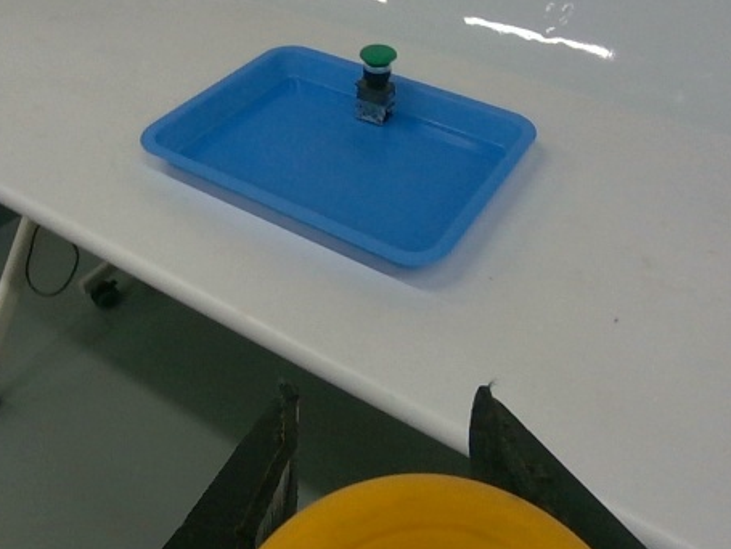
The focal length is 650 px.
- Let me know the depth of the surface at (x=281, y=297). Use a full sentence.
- From the lens, the surface at (x=281, y=297) is about 19.8in away.
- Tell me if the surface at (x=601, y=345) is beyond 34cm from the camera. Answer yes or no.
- Yes
